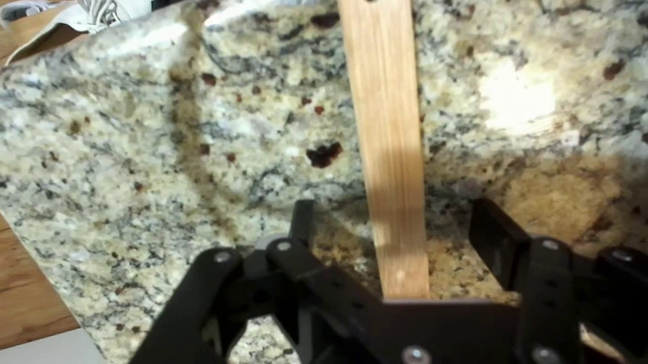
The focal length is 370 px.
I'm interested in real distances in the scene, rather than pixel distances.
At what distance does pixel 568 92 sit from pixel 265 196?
0.415ft

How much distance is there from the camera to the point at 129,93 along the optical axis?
143mm

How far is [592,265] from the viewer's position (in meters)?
0.115

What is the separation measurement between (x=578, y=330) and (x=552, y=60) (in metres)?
0.103

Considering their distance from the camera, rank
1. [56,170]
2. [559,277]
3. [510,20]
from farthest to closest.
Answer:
[56,170] > [510,20] > [559,277]

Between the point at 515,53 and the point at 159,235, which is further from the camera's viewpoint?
the point at 159,235

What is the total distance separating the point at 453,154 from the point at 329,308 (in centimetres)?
9.1

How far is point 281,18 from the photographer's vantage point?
134 mm

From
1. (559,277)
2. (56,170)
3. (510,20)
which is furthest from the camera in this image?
(56,170)

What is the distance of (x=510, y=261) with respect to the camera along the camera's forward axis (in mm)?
127

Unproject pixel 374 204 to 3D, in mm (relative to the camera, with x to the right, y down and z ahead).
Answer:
(19, 9, 150)

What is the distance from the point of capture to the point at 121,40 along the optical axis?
0.451 feet

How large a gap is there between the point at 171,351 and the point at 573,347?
0.264 ft

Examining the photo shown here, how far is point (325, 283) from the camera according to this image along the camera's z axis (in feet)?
0.310

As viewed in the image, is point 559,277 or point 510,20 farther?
point 510,20

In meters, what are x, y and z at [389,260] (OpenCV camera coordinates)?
(0.027, 0.033, 0.158)

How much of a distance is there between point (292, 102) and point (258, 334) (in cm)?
11.5

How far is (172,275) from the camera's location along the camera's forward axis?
6.75 inches

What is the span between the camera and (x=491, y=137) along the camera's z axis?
0.488 feet

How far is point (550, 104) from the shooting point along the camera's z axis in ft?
0.473

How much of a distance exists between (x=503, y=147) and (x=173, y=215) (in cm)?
14.1

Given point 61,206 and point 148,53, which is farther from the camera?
point 61,206

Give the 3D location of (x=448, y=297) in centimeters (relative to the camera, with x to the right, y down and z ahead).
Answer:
(5.7, 5.4, 17.5)
